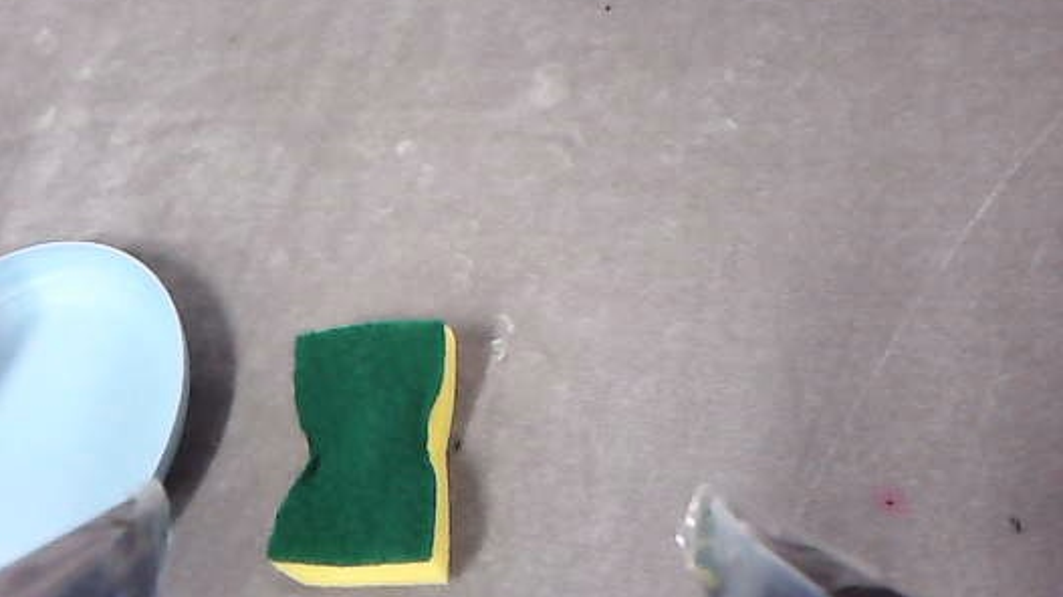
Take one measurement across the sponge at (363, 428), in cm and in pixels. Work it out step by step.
True size ~ 10.4 cm
Opposite edges: (357, 585), (367, 325)
Size in the image = sqrt((367 - 357)**2 + (585 - 325)**2) = 260 px
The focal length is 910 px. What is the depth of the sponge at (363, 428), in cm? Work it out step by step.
Distance = focal length * true size / size in the image = 910 * 10.4 / 260 = 36.4 cm
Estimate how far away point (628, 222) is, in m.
0.399
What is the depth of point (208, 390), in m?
0.431
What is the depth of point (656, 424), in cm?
35.3
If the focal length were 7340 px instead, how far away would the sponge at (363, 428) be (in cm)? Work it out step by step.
Distance = focal length * true size / size in the image = 7340 * 10.4 / 260 = 293.6 cm
